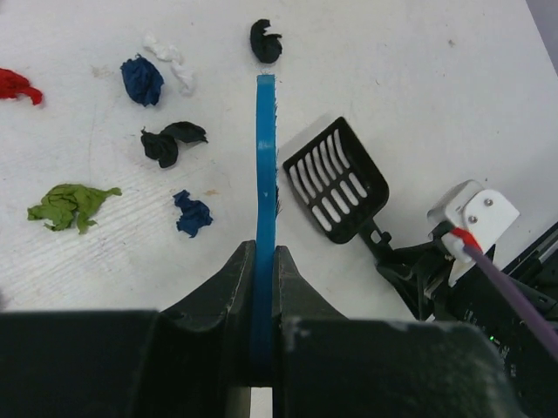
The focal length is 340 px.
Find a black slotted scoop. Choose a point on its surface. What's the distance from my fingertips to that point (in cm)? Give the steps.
Where the fingertips would meet: pixel (265, 252), depth: about 14.9 cm
Black slotted scoop: pixel (340, 186), depth: about 40.1 cm
Ahead = object depth - fingertip depth = 40.1 - 14.9 = 25.2 cm
Right of the fingertips: about 7.9 cm
Down from the fingertips: about -4.8 cm
Total distance = sqrt(ahead^2 + right^2 + down^2) = sqrt(25.2^2 + 7.9^2 + (-4.8)^2) = 26.8 cm
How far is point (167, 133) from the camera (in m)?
0.314
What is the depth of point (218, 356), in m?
0.050
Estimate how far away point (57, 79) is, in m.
0.315
